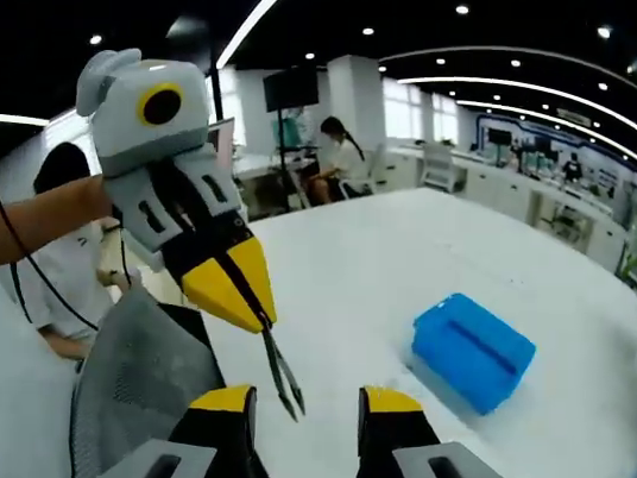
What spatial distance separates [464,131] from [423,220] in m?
6.300

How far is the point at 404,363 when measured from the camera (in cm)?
29.8

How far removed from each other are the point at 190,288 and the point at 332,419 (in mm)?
230

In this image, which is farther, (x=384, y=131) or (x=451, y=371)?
(x=384, y=131)

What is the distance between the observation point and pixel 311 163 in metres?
2.424

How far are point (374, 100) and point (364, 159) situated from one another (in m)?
2.492

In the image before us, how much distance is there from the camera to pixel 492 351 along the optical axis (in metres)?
0.285

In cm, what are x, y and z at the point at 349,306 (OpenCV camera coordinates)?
(5.5, 11.4, 41.7)

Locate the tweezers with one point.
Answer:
(281, 381)

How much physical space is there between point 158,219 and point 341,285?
390mm

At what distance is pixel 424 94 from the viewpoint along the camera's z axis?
16.503ft

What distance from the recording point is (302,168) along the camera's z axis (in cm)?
240.5

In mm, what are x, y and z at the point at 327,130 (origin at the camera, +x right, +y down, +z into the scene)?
(90, -998, 2153)

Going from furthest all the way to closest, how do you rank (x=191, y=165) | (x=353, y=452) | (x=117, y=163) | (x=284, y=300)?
1. (x=284, y=300)
2. (x=353, y=452)
3. (x=191, y=165)
4. (x=117, y=163)

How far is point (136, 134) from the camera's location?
0.103m

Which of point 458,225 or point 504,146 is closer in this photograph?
point 458,225

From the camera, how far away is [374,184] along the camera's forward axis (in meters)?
2.356

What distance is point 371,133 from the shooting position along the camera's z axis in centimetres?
417.7
